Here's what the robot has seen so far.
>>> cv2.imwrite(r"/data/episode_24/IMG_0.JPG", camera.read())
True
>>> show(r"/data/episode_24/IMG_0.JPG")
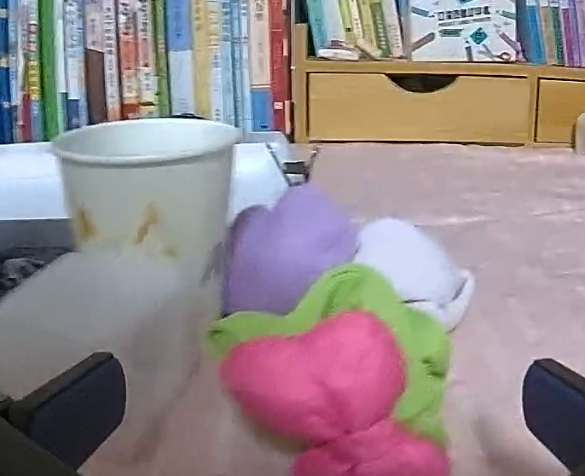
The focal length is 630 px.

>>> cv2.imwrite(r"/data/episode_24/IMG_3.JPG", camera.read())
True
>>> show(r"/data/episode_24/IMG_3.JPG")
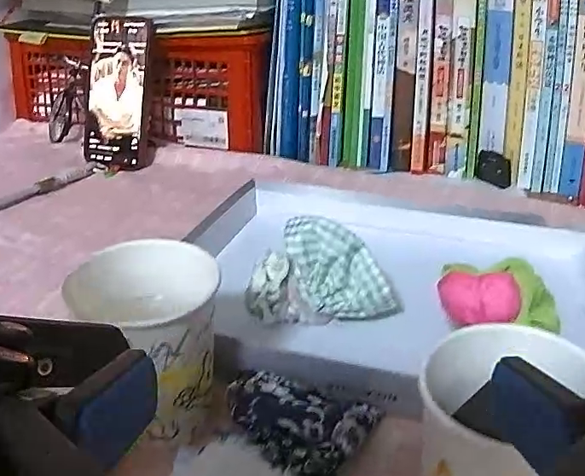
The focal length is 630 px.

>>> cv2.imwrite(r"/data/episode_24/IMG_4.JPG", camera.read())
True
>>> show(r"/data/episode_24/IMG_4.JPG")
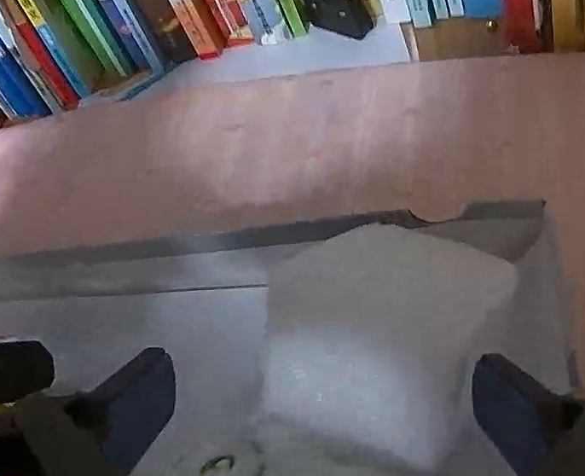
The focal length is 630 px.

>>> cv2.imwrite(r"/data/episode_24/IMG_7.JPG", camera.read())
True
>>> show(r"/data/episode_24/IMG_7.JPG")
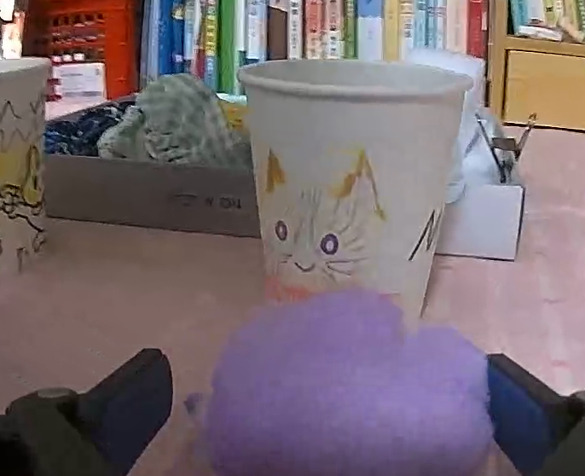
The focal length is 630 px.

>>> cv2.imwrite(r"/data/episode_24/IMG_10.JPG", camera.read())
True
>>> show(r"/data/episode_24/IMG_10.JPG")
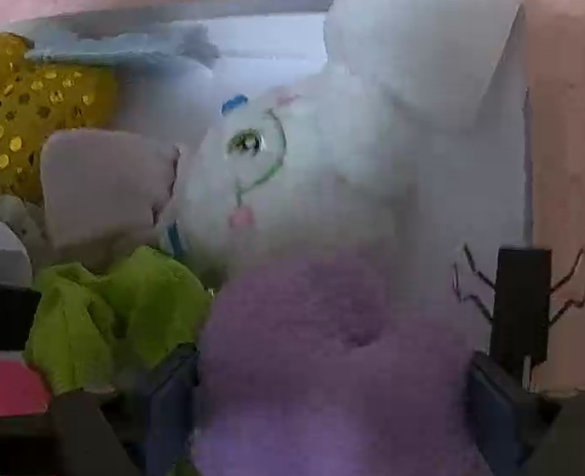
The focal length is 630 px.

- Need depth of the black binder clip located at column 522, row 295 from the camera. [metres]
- Approx. 0.157 meters
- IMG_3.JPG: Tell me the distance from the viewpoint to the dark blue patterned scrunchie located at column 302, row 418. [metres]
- Approx. 0.279 meters
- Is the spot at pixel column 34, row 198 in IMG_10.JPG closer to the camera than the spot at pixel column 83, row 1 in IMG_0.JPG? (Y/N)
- Y
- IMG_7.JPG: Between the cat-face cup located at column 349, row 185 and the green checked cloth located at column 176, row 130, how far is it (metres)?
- Approx. 0.180 meters
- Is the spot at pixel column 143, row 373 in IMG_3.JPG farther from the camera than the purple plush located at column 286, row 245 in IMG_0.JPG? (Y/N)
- N
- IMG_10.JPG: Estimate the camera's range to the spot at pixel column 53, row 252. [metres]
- Approx. 0.214 meters
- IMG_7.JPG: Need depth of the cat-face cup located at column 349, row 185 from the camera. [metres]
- Approx. 0.179 meters
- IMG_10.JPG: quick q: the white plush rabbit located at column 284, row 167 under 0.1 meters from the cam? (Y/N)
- N
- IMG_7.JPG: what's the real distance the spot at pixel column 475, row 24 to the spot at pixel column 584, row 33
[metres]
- Approx. 0.108 meters
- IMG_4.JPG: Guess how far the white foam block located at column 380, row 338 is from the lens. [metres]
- Approx. 0.166 meters
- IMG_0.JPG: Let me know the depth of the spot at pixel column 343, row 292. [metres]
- Approx. 0.174 meters
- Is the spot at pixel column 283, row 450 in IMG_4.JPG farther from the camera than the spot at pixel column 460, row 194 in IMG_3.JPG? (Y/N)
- N
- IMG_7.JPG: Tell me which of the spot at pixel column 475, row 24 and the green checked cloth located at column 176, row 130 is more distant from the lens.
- The spot at pixel column 475, row 24
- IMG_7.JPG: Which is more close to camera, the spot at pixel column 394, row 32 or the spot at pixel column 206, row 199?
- The spot at pixel column 206, row 199
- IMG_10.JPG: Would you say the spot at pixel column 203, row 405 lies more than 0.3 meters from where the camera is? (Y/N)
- N
